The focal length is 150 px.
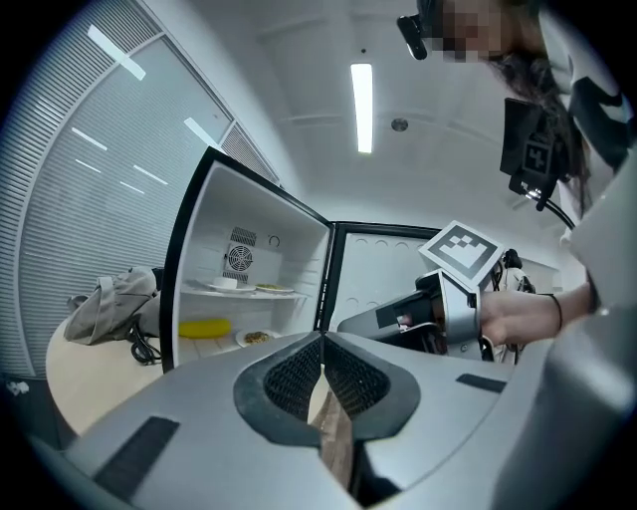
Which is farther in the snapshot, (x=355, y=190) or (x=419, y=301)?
(x=355, y=190)

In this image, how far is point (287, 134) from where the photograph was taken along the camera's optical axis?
2.08 meters

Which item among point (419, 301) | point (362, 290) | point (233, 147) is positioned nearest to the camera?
point (419, 301)

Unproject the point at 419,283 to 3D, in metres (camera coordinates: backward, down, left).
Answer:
(-0.121, 0.025, -0.090)

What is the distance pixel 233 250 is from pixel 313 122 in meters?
2.74

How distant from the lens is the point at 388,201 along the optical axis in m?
2.63

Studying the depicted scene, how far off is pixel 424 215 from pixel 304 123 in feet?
8.85

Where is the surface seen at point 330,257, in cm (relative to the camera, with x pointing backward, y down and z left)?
(-46.7, 0.5, -3.4)

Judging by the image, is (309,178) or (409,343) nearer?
(409,343)

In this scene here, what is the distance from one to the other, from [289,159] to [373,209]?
1.79 metres

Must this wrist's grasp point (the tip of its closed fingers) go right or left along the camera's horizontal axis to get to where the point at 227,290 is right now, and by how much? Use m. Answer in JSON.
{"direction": "left", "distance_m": 0.208}

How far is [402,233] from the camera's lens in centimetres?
40.3

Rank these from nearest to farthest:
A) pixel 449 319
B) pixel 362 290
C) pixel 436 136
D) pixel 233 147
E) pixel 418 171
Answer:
pixel 449 319 → pixel 362 290 → pixel 233 147 → pixel 436 136 → pixel 418 171

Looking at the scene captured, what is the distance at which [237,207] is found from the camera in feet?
1.30

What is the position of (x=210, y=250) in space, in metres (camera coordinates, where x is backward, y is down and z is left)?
(-0.391, -0.016, 0.326)

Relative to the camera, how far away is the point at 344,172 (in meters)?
3.02

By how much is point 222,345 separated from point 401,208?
3.06 metres

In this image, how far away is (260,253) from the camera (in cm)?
52.8

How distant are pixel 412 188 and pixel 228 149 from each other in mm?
3047

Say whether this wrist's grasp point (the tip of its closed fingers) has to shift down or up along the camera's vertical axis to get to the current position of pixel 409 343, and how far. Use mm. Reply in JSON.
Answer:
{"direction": "down", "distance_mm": 40}

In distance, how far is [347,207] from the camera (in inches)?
112.93

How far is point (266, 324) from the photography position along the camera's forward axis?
53.6cm

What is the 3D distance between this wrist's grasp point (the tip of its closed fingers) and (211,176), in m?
0.30

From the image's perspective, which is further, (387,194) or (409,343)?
(387,194)

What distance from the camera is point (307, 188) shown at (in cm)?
310.1

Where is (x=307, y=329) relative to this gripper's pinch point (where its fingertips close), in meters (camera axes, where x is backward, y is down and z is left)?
(-0.353, 0.188, 0.050)

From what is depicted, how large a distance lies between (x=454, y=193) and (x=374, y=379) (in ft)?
11.85
